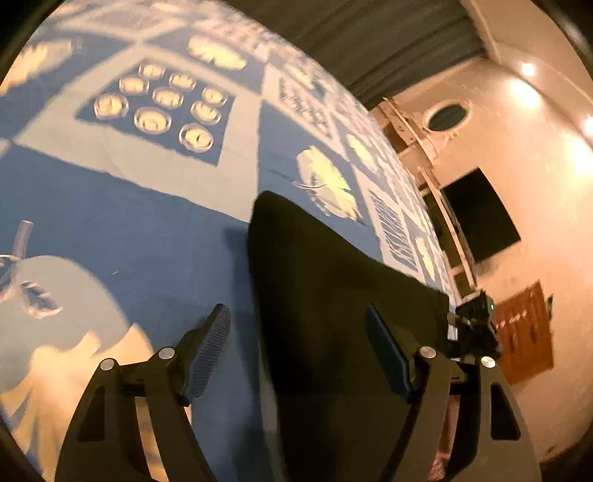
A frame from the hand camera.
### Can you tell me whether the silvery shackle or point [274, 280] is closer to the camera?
No silvery shackle visible.

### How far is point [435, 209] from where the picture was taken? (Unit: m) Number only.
1.87

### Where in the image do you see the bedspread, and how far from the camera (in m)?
[156, 230], 0.12 m

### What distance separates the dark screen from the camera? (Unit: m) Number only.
1.52

